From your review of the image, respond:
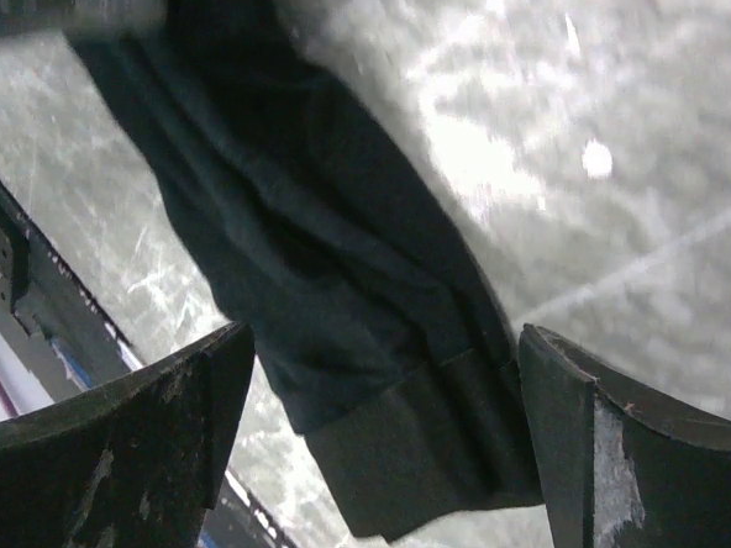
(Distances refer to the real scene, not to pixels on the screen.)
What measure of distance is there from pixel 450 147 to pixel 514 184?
22mm

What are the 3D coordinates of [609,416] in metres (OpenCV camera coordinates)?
(0.038, 0.022, 0.081)

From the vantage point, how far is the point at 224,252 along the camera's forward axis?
20.1 centimetres

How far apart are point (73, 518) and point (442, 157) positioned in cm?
11.9

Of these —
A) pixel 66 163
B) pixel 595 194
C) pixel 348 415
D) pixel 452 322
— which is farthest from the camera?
pixel 66 163

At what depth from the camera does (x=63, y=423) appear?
0.08 metres

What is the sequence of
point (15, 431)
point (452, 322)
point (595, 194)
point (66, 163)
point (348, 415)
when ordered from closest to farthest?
1. point (15, 431)
2. point (595, 194)
3. point (452, 322)
4. point (348, 415)
5. point (66, 163)

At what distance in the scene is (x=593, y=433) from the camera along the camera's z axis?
0.09 m

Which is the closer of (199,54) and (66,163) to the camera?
(199,54)

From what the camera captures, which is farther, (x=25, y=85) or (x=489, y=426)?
(x=25, y=85)

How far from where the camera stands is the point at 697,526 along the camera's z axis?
0.189ft

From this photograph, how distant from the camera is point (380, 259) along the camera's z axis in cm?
16.6

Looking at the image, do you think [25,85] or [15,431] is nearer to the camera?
[15,431]

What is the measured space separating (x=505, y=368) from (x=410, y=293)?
37 mm

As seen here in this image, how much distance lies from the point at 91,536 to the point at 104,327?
267 mm

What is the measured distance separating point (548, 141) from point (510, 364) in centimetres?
6.5

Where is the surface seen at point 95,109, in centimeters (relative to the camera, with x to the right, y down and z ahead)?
(-12.7, -7.8, 26.3)

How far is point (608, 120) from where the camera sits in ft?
0.40

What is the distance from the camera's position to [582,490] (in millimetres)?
94

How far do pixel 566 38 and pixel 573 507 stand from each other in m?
0.10

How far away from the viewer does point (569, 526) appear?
102 mm

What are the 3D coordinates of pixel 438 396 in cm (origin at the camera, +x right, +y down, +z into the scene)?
(2.3, 3.8, 16.5)

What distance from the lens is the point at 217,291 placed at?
0.21 metres
